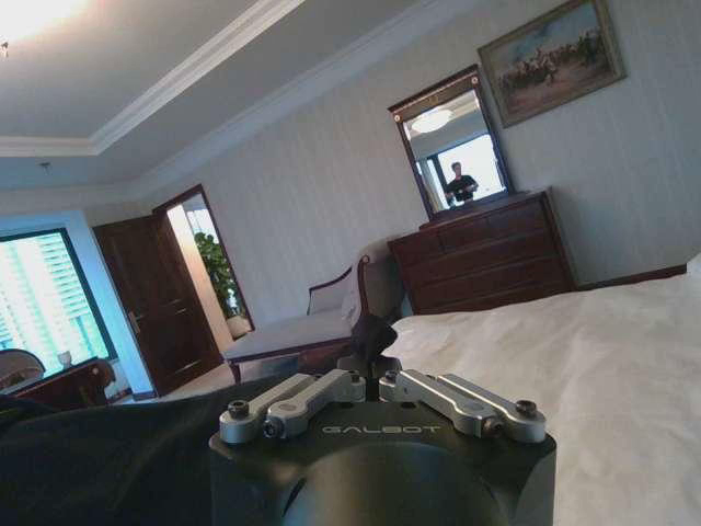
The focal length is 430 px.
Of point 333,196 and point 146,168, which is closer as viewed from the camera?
point 333,196

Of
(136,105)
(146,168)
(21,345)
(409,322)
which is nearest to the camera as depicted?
(409,322)

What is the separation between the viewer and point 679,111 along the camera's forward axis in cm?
264.9

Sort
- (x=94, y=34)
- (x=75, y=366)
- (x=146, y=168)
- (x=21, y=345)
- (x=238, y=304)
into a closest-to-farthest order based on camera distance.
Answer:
(x=94, y=34)
(x=75, y=366)
(x=21, y=345)
(x=146, y=168)
(x=238, y=304)

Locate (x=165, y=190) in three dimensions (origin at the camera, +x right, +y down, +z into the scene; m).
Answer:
(-2.099, -0.903, 4.984)

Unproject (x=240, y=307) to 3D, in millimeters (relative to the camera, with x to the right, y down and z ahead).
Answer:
(-1388, 528, 5653)

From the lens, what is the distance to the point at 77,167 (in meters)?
4.065

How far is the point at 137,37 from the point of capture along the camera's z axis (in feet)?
8.862

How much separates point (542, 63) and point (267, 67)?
2.049 meters

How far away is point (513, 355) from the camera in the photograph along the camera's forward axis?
1.055 m

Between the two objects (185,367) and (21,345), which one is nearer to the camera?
(21,345)

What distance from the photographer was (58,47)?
8.385ft

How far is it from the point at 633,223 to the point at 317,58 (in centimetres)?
271.7

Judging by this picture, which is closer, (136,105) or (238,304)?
(136,105)

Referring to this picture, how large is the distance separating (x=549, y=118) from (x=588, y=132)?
273mm

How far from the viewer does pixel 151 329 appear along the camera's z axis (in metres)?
4.752

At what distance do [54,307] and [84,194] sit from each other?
124.8 centimetres

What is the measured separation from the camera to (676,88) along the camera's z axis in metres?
2.630

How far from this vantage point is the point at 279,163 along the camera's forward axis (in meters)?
4.155

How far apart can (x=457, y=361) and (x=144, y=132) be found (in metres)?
3.724

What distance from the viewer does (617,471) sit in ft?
1.911

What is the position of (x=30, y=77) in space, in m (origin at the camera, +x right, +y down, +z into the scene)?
(-2.035, -1.228, 2.736)

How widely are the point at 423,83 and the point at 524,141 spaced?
2.955 ft
